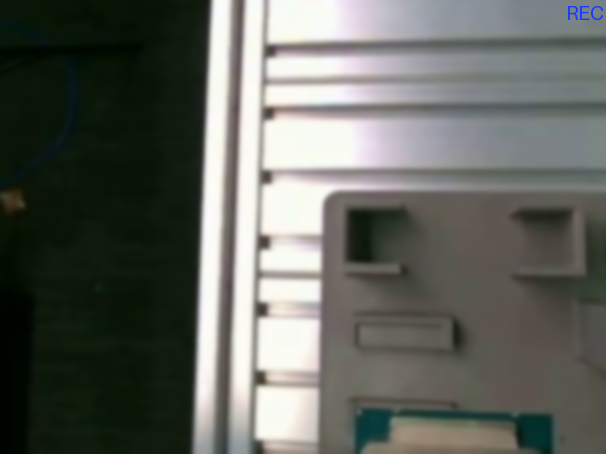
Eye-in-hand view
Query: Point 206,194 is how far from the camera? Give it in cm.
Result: approximately 40.5 cm
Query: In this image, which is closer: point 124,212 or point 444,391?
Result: point 444,391
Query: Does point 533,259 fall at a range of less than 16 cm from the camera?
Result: nope
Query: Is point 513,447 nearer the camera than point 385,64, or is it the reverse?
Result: point 513,447
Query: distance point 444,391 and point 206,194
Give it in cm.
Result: approximately 18.3 cm
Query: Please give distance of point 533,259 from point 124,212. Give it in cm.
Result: approximately 109.0 cm
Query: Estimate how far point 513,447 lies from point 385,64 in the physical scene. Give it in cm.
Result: approximately 28.3 cm
